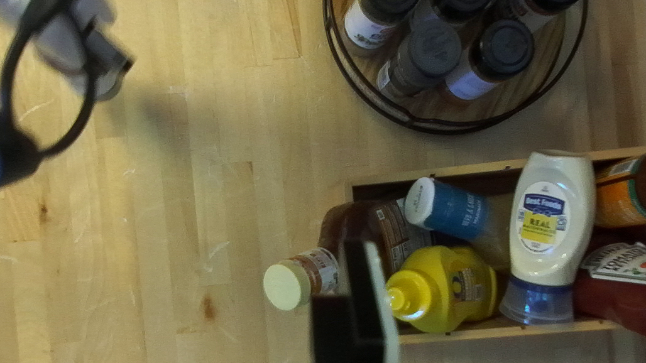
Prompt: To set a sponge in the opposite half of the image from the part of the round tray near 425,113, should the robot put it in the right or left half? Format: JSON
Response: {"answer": "left"}

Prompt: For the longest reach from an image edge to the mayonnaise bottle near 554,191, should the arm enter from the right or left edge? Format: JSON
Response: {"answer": "left"}

